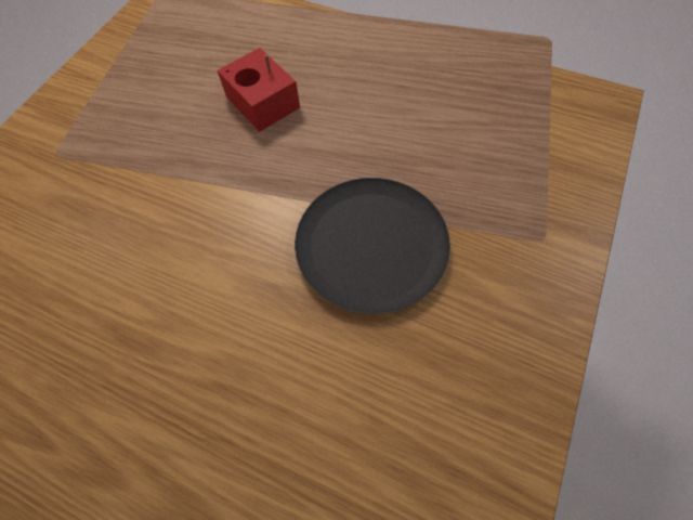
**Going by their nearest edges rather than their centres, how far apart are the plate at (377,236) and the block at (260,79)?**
5.8 inches.

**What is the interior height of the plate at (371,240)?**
0.4 inches.

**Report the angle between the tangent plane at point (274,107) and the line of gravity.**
0°.

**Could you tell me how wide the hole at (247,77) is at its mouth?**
1.4 inches.

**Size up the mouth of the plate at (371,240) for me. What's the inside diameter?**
7.1 inches.

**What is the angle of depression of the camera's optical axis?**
64°.

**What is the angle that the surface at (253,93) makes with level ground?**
0°.

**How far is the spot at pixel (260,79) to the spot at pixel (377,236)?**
10.8 inches.

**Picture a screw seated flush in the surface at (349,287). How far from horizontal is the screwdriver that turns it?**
90°.

